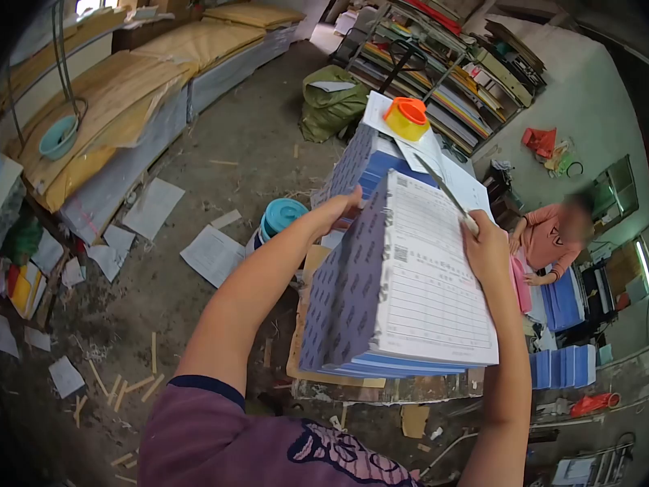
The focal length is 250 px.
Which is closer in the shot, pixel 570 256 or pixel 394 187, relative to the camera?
pixel 394 187

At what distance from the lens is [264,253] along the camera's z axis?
349mm

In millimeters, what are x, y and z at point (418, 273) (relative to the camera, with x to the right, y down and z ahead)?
(111, 36, 279)

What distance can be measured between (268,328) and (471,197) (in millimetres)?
1182

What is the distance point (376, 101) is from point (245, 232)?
1168mm

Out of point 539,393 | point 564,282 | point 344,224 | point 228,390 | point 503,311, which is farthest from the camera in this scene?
point 564,282

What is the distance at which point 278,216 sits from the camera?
1.060 meters

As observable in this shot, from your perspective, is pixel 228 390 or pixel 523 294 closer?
pixel 228 390

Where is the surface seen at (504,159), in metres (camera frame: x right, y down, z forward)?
(1.838, -0.889, 1.959)

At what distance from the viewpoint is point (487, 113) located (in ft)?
6.841

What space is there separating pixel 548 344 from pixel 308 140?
8.111ft

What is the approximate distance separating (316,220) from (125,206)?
157.2 cm

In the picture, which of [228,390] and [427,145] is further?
[427,145]

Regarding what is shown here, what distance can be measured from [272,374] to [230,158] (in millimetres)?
1592

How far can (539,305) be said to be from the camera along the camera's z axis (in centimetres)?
110.4

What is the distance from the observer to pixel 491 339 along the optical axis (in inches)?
10.35

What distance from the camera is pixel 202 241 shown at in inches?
54.49

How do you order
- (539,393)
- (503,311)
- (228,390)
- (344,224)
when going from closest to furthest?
(228,390)
(503,311)
(344,224)
(539,393)

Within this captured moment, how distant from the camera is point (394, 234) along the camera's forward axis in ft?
0.981

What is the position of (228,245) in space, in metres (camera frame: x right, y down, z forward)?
(-0.573, 0.008, 1.405)

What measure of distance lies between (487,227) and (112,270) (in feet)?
5.578

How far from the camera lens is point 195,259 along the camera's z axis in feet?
4.255

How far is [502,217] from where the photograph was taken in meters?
2.050
